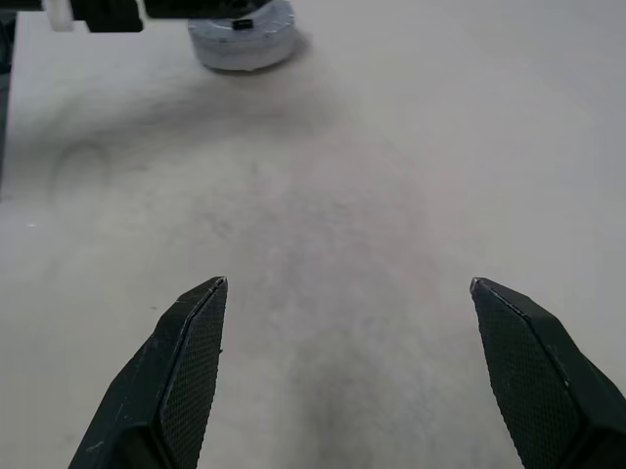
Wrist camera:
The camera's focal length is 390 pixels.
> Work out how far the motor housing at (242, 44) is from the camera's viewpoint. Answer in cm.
About 28.7 cm
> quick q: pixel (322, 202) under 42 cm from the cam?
Yes
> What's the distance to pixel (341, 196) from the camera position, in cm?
About 21.9 cm
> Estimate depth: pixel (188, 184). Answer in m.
About 0.227 m
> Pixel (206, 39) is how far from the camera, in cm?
About 28.9 cm
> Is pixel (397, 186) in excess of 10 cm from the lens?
Yes
